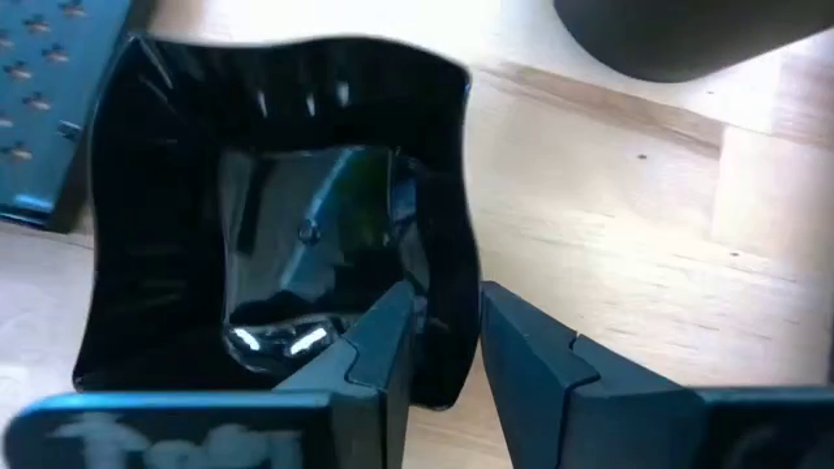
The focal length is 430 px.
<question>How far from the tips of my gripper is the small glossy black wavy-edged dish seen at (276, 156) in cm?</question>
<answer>6.9</answer>
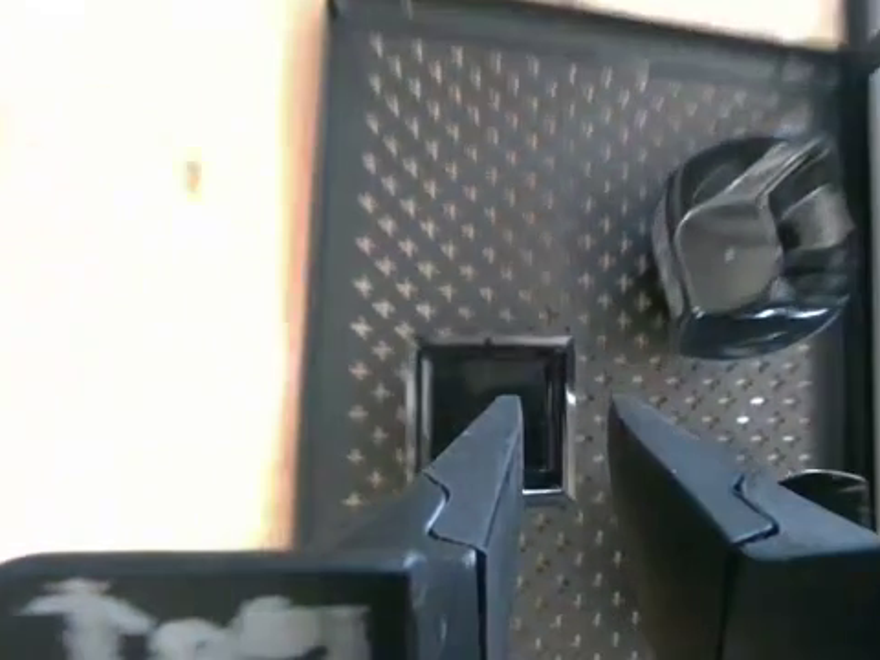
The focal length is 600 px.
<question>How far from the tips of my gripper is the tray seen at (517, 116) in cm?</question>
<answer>17.0</answer>
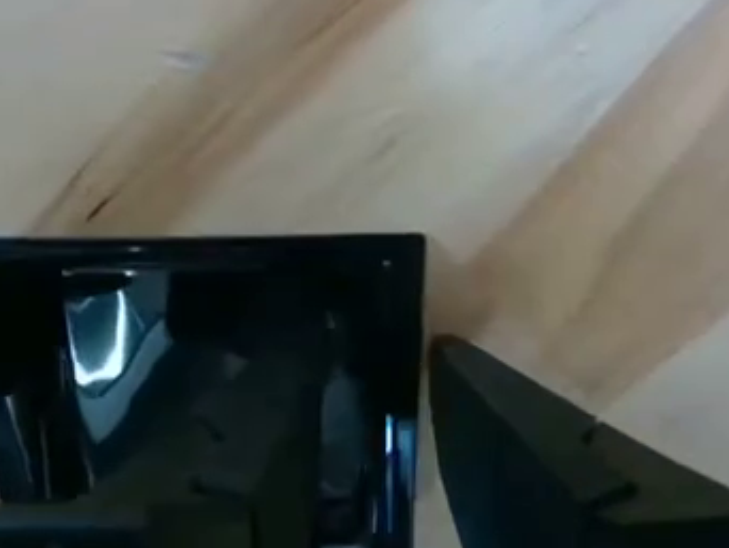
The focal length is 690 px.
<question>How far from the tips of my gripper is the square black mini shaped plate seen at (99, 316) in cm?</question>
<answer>4.2</answer>
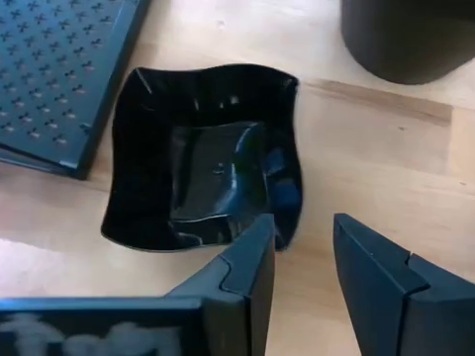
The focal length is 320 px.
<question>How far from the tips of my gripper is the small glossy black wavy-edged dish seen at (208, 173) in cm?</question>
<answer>9.0</answer>
